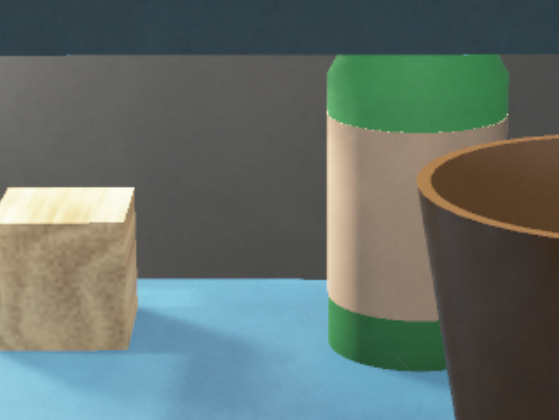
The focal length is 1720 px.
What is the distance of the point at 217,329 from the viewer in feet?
1.702

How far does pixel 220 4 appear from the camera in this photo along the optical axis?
0.261m

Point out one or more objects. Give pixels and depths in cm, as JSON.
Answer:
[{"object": "block", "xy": [63, 268], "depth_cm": 49.6}]

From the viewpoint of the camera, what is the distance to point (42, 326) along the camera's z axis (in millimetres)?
500

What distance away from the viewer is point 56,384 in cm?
47.7

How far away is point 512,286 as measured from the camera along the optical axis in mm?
340
